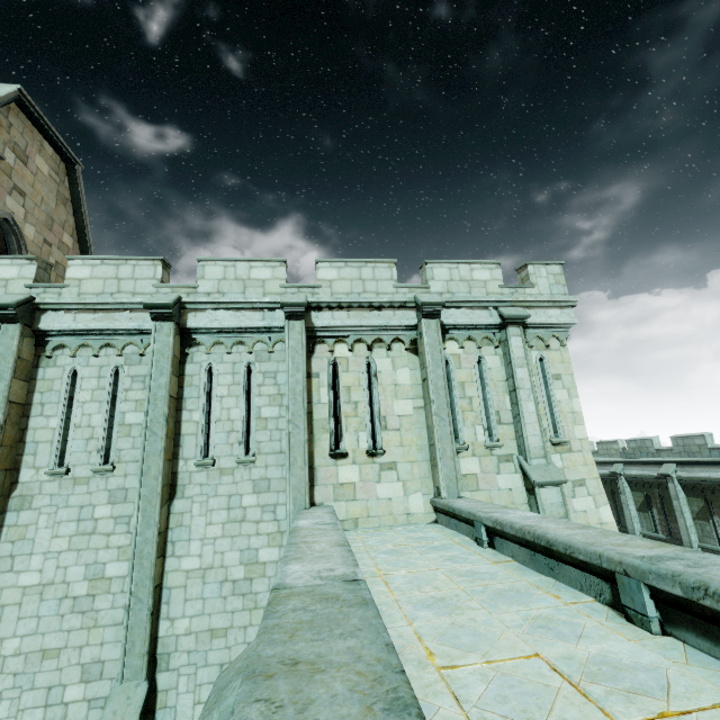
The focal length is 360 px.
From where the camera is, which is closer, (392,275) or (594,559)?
(594,559)

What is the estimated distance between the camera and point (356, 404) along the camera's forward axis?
954cm

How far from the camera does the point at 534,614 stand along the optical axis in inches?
144

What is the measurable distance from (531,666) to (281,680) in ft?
7.09

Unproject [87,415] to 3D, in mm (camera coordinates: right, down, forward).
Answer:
(-6542, 1335, 8633)

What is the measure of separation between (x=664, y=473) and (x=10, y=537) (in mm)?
28628

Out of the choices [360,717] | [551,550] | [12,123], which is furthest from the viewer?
[12,123]

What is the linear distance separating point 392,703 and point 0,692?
396 inches

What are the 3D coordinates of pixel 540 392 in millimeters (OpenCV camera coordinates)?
(5157, 916, 10281)

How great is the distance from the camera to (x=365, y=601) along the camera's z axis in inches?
106

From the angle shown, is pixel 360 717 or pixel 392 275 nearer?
pixel 360 717

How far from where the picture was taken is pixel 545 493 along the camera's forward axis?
29.4ft

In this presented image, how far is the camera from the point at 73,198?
569 inches

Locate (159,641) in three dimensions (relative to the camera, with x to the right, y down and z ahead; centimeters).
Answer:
(-415, 582, 743)

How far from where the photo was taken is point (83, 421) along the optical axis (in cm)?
860

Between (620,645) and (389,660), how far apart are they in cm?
240

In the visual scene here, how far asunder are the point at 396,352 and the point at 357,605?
25.5 feet

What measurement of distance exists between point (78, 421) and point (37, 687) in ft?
17.0

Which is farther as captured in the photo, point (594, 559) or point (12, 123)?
point (12, 123)

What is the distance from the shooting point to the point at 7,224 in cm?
1149

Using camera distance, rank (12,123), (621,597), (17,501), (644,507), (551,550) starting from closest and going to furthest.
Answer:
(621,597), (551,550), (17,501), (12,123), (644,507)

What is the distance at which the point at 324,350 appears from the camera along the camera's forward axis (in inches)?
387

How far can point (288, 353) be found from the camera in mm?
9070
